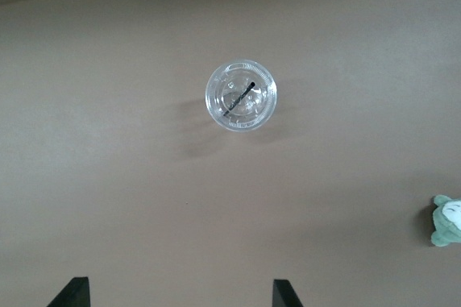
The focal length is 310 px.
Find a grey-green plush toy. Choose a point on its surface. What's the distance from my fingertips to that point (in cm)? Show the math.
Where the fingertips would meet: pixel (184, 287), depth ≈ 16.4 cm
Grey-green plush toy: pixel (447, 214), depth ≈ 52.8 cm
Forward = object depth - fingertip depth = 52.8 - 16.4 = 36.4 cm
Right of the fingertips ≈ 42.6 cm
Down from the fingertips ≈ 1.1 cm
Distance = sqrt(forward^2 + right^2 + down^2) = sqrt(36.4^2 + 42.6^2 + 1.1^2) = 56.0 cm
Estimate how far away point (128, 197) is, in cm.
58.7
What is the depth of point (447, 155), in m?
0.56
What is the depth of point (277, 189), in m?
0.58
